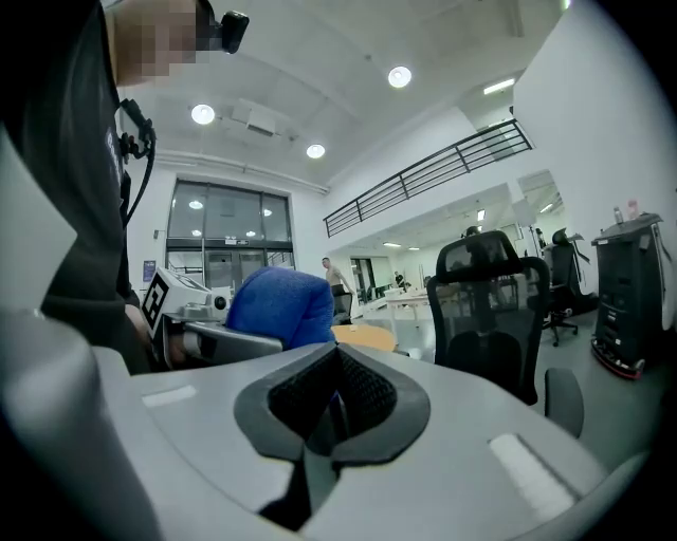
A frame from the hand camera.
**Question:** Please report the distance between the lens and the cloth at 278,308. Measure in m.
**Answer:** 0.13 meters

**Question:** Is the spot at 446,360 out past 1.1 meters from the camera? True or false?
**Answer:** false

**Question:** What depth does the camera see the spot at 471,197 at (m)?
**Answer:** 2.64 meters

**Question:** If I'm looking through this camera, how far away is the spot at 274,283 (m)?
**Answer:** 0.14 meters

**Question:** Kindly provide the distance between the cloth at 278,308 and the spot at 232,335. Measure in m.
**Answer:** 0.05 meters

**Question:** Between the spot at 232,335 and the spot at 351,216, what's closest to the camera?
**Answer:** the spot at 232,335

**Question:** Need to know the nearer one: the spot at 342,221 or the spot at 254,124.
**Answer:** the spot at 254,124

